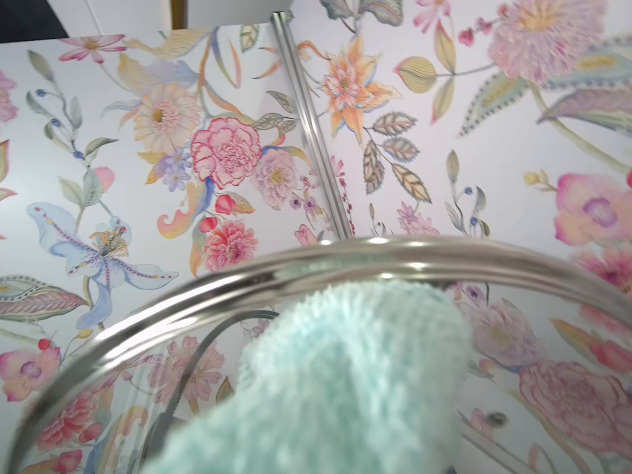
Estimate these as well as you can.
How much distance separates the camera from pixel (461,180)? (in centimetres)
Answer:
I'd say 41.7 centimetres.
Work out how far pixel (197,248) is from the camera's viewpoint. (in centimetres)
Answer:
It's 59.3 centimetres away.
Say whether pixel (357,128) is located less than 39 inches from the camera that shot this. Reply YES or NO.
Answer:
YES
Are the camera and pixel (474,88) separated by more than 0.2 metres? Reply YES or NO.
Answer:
YES
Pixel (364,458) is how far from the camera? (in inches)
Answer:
Looks like 2.6 inches.
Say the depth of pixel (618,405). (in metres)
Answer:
Roughly 0.350 metres from the viewpoint.
